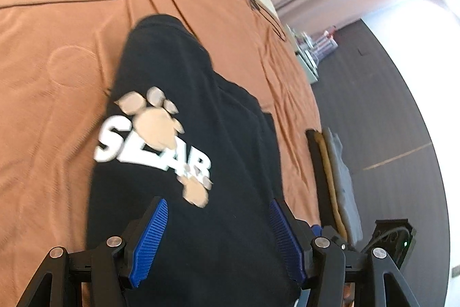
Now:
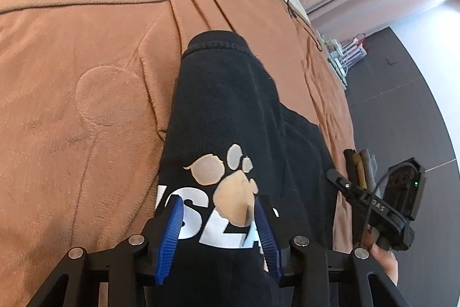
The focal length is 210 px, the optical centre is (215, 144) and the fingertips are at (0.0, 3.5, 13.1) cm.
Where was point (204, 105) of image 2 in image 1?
[134, 63]
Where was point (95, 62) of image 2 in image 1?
[62, 43]
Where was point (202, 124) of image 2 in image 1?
[131, 75]
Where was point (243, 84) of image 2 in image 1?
[171, 50]
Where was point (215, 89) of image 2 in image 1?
[146, 53]
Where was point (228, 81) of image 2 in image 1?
[159, 48]
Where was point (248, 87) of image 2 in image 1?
[176, 52]
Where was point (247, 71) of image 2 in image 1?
[176, 41]
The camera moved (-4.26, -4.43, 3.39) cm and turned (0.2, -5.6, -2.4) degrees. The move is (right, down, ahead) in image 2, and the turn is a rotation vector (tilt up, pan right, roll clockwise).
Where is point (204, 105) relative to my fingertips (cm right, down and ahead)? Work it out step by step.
Match in image 1: (134, 63)
Lens distortion: too large to triangulate
Depth by eye ≈ 14.3 cm
Right of the camera = (x − centre x) × depth ÷ focal length = (204 − 215) × 14.3 ÷ 210 = -0.7 cm
Down from the camera = (y − centre y) × depth ÷ focal length = (105 − 144) × 14.3 ÷ 210 = -2.7 cm
From the fingertips = (right, down, depth) − fingertips = (-0.7, -2.7, 14.3) − (0.0, 3.5, 13.1) = (-0.7, -6.2, 1.2) cm
Between the fingers? no
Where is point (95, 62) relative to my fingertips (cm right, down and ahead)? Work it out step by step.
Match in image 1: (62, 43)
Lens distortion: too large to triangulate
Depth by eye ≈ 12.9 cm
Right of the camera ≈ -9.0 cm
Down from the camera ≈ -6.1 cm
From the fingertips = (right, down, depth) − fingertips = (-9.0, -6.1, 12.9) − (0.0, 3.5, 13.1) = (-9.0, -9.6, -0.2) cm
Between the fingers? no
